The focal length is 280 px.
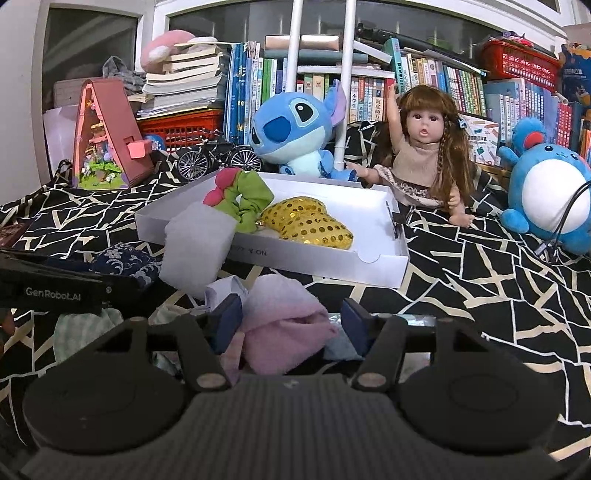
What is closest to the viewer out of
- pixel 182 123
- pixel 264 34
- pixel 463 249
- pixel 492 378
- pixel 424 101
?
pixel 492 378

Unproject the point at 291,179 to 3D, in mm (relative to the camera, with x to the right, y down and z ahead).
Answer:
(-1, -95, 454)

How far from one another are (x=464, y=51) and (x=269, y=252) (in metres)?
0.885

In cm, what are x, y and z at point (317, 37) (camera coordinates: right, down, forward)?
(5.5, -42.9, 48.1)

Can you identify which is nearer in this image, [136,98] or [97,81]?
[97,81]

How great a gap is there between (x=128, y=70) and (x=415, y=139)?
2.713 feet

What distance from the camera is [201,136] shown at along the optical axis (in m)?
0.550

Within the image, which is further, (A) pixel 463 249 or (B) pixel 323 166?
(B) pixel 323 166

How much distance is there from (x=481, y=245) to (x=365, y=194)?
0.201m

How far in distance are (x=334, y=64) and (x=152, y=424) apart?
61.8cm

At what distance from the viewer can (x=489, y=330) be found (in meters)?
0.188

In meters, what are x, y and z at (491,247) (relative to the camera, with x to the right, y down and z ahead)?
(0.289, 0.016, 0.324)

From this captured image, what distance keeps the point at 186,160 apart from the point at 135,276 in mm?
383

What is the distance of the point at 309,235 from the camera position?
0.268 m

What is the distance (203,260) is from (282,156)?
29.5cm

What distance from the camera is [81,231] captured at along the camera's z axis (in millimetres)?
317

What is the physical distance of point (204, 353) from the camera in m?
0.073

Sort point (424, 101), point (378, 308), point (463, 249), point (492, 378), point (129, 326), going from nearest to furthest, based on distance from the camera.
point (492, 378)
point (129, 326)
point (378, 308)
point (463, 249)
point (424, 101)

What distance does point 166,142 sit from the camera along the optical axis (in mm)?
575

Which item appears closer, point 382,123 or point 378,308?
point 378,308

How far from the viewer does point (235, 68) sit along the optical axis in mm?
496

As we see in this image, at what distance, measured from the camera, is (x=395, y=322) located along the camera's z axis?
9.2cm

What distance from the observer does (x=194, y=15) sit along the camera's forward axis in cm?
65.6
